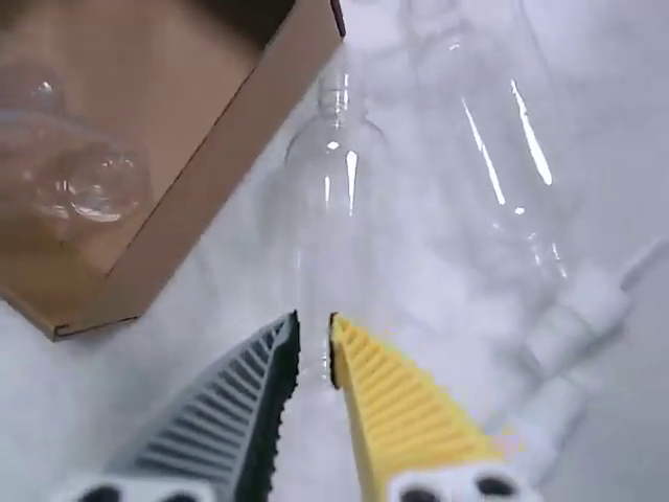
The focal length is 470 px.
Input: How far back from the lens is the cardboard box located at [220, 199]? Round it.
Output: The camera is 20 cm from the cardboard box located at [220, 199].
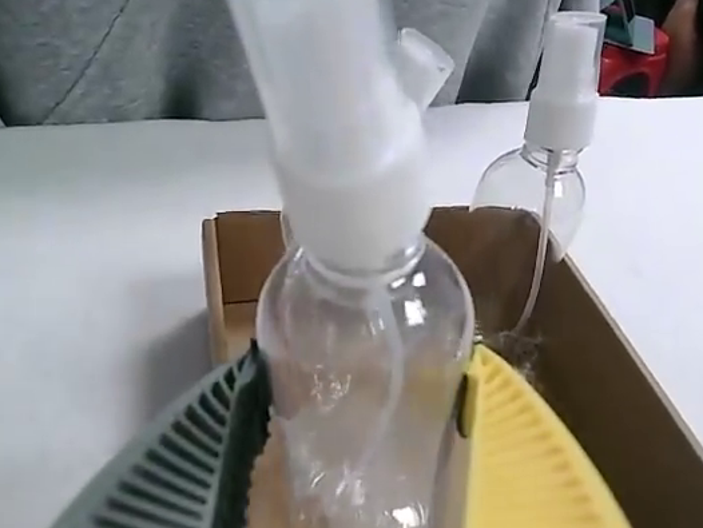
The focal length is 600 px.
Input: How far back from the lens is the spot at pixel [87, 365]? Round it.
Output: The camera is 25 cm from the spot at pixel [87, 365].
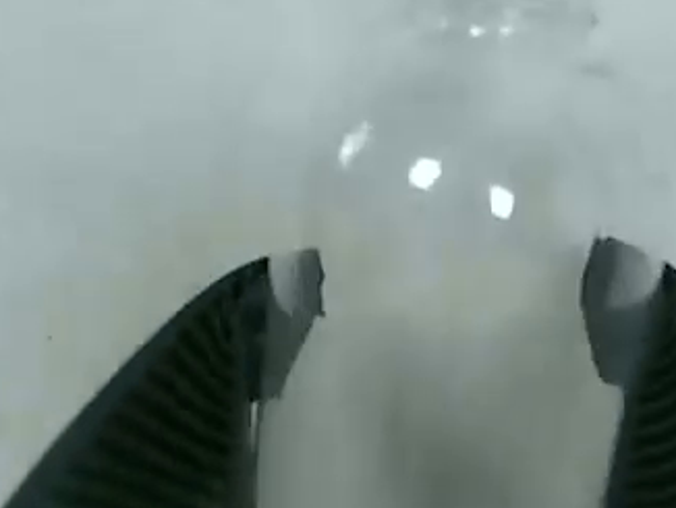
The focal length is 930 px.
Input: How far back from the lens is the spot at pixel [142, 27]? Round it.
Output: The camera is 15 cm from the spot at pixel [142, 27].
